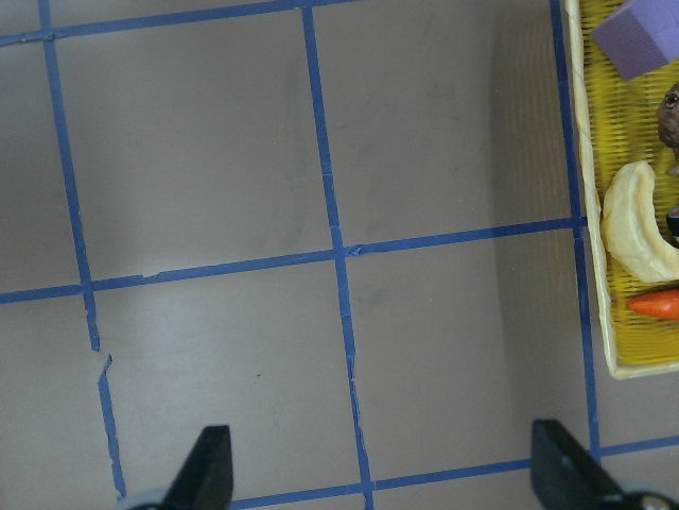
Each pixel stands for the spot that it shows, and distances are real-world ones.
### How long would a straight line from the spot at [598, 77] to the spot at [495, 168] be? A rough figure will do.
~128 millimetres

### How much distance separates the camera from the spot at [395, 130]? A rough figure will do.
~470 millimetres

### In this picture, how far from the camera is the spot at [137, 222]? A rough figure will do.
~468 millimetres

### Under 600 millimetres from the camera, the spot at [177, 386]?
yes

### Checking: how far is the spot at [3, 250] from my camera right now? A rough figure will do.
~466 millimetres

### Determine the distance from the spot at [134, 395] to the spot at [3, 250]. A rough figure will do.
~185 millimetres

### So how far away from us is the spot at [134, 395] in this picture? A rough figure will do.
~480 millimetres

### In this picture, how far from the camera is the spot at [495, 168]? A rough figure will do.
~476 millimetres

